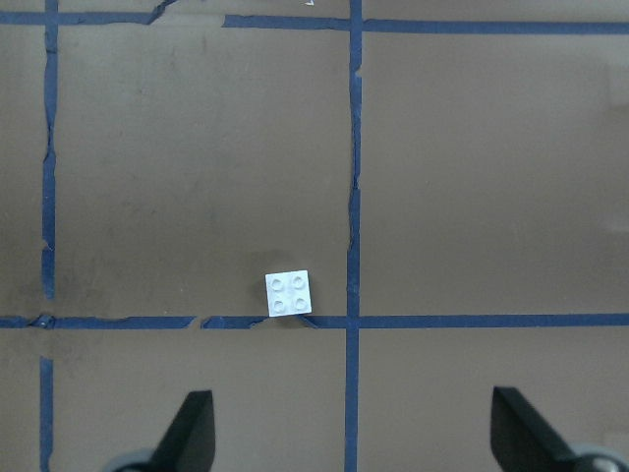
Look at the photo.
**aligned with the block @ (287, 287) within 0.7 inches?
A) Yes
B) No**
B

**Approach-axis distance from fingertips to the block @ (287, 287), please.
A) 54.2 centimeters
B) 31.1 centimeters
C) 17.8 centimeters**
C

